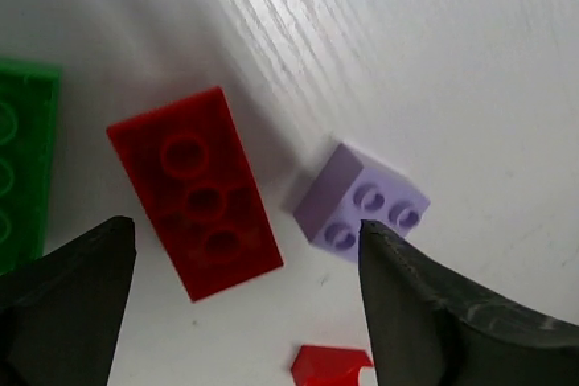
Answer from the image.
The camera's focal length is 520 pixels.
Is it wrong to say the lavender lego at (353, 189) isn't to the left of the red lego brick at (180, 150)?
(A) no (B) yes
(A) no
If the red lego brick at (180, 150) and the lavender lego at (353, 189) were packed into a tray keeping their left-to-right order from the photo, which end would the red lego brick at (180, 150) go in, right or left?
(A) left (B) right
(A) left
